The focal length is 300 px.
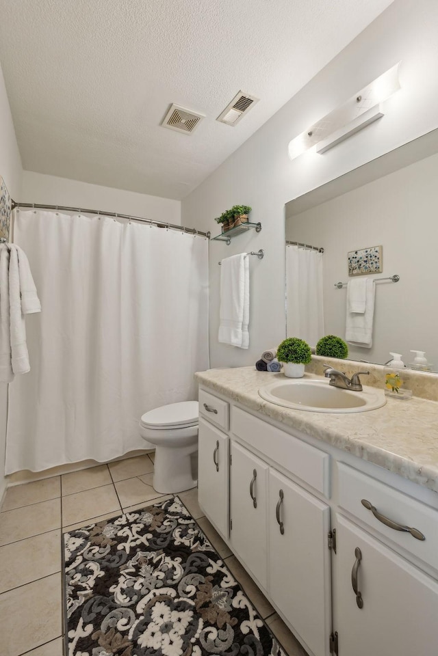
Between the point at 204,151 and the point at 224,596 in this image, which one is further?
the point at 204,151

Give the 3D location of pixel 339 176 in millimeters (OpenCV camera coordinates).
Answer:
(592, -747, 1460)

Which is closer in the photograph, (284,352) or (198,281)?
(284,352)

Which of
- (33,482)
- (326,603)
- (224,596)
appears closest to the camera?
(326,603)

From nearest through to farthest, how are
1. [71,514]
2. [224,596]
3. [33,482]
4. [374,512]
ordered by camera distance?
[374,512], [224,596], [71,514], [33,482]

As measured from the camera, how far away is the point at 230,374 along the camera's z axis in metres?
1.63

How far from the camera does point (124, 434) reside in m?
2.34

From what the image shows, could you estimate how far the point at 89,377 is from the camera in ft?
7.35

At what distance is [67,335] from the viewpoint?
216cm

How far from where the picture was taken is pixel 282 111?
1.82 meters

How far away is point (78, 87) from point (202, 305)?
1688mm

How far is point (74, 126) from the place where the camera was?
1988 millimetres

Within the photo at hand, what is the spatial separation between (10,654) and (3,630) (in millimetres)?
115

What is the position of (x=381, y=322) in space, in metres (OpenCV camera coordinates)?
(0.71, -0.03, 1.30)

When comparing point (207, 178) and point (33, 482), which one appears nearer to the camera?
point (33, 482)

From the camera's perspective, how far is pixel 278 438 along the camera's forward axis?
3.35 ft

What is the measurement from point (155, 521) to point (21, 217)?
6.95 feet

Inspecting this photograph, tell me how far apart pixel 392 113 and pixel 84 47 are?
1.46 metres

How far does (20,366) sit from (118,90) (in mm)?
1634

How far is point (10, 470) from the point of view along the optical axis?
1992 mm

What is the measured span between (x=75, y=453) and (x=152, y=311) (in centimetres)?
121

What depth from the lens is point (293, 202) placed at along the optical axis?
1.73 meters

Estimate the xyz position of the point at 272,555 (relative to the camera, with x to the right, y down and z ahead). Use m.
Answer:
(0.19, 0.81, 1.05)
